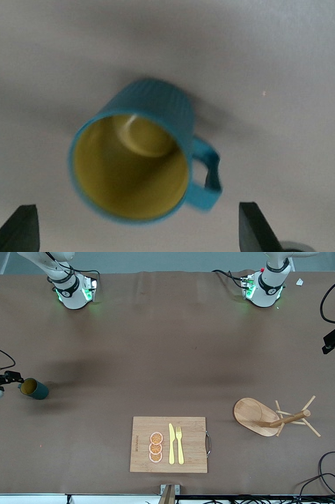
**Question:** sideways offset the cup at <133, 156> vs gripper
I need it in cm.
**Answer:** From here, 1.2 cm to the left.

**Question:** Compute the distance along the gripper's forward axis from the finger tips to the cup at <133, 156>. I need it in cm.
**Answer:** Approx. 13.3 cm.

